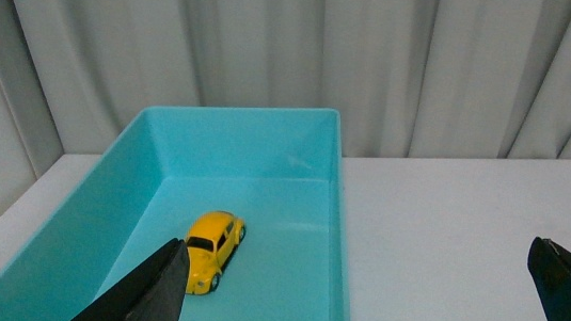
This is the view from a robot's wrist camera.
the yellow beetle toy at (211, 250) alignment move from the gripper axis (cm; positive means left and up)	10.5, -21.0
